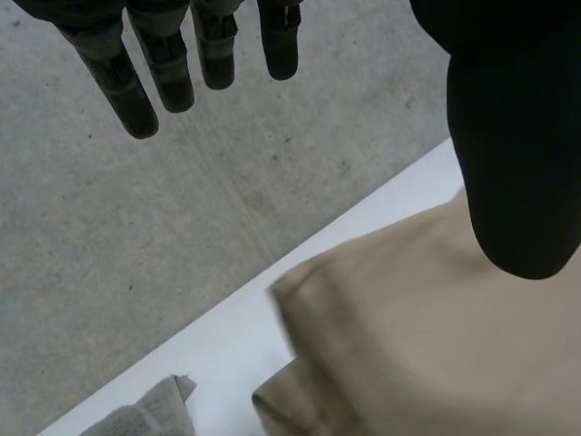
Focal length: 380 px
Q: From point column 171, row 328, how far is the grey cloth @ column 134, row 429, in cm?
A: 30.5
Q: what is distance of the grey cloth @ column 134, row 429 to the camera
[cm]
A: 29.4
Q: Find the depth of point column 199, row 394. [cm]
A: 36.9
